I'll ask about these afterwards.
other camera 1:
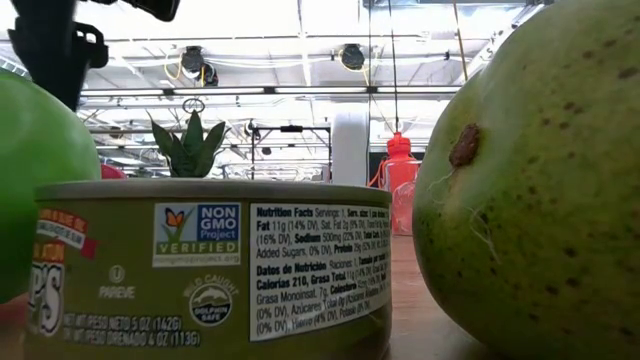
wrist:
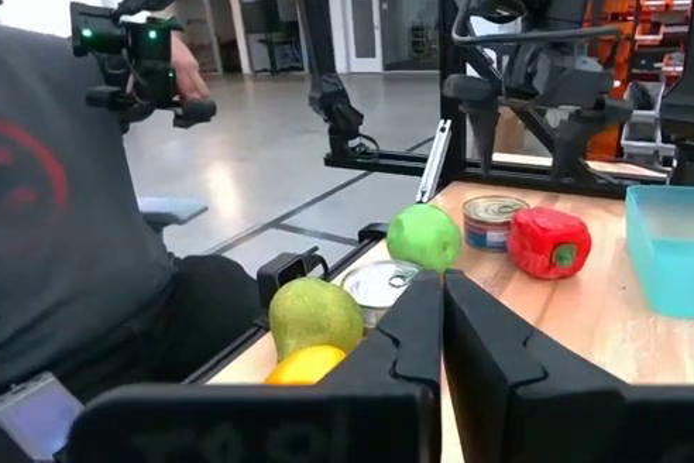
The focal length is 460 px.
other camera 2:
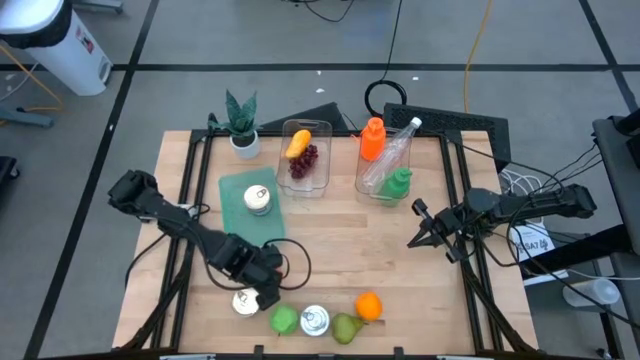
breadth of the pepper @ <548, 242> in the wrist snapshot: 87mm
